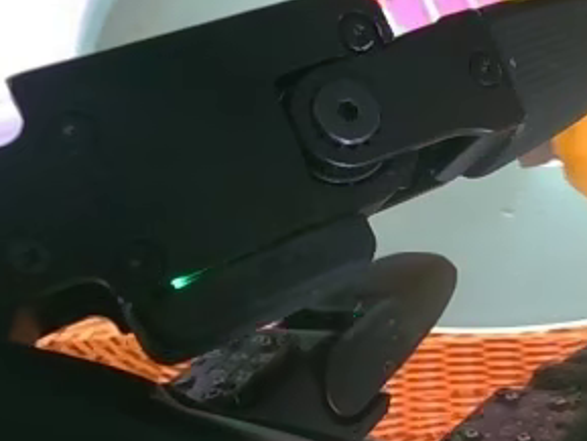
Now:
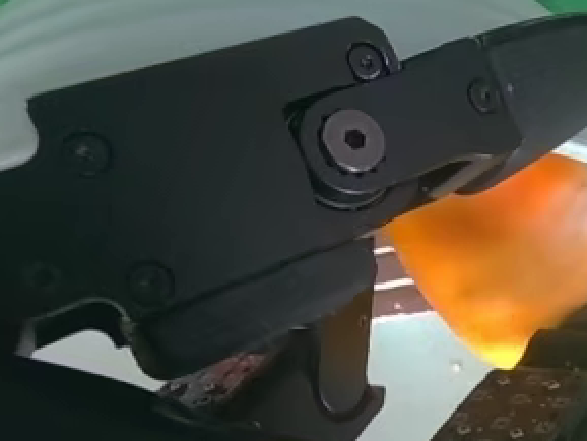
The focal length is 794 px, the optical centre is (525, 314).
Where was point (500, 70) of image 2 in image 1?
on the gripper
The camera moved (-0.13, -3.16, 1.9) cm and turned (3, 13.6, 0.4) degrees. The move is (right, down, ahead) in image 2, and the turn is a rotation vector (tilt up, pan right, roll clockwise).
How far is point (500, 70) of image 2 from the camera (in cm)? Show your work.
In image 1: it moves with the camera, so can't triangulate
Depth by eye ~ 9.2 cm
